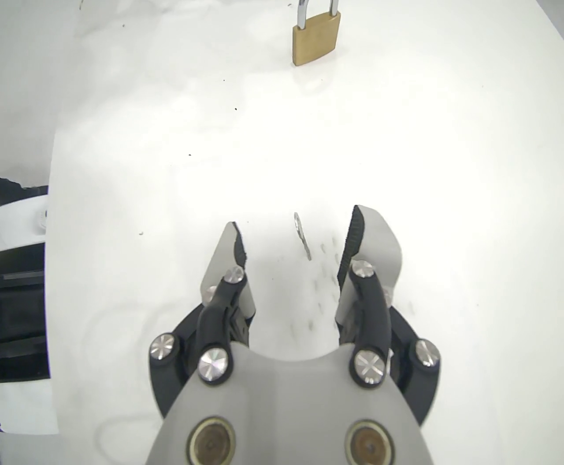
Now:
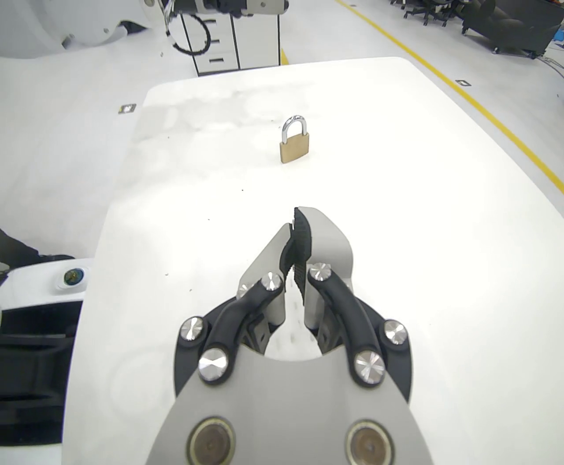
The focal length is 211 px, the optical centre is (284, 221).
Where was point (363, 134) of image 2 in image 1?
[417, 23]
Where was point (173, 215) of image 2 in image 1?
[140, 149]
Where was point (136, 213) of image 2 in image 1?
[90, 146]
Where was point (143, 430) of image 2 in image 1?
[138, 412]
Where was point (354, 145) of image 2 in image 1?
[403, 40]
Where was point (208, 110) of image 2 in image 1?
out of view
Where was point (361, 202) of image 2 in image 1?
[408, 134]
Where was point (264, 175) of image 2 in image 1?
[267, 85]
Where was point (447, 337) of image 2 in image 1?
[490, 321]
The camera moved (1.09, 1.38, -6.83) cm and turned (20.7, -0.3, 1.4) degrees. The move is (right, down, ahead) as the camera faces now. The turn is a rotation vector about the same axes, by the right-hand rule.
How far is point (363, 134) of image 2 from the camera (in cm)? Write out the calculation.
Same point in image 1: (417, 23)
Lens distortion: too large to triangulate
Depth by eye ≈ 33.6 cm
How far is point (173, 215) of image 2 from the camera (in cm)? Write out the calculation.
Same point in image 1: (140, 149)
Lens distortion: too large to triangulate
Depth by eye ≈ 26.0 cm
